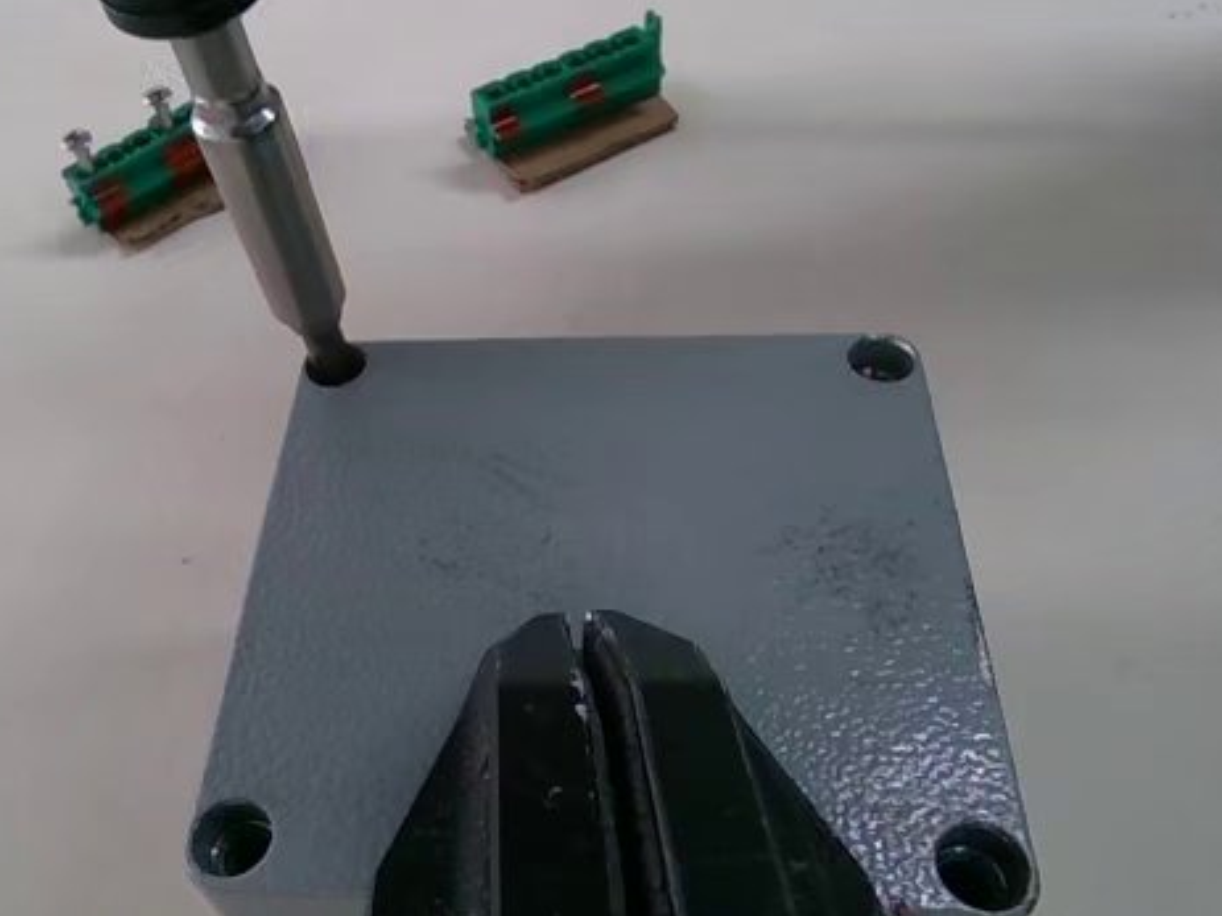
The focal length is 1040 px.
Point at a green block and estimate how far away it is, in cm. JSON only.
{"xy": [616, 72], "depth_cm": 23.6}
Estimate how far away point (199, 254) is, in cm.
23.4
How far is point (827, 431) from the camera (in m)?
0.12
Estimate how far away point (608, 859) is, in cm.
6.5
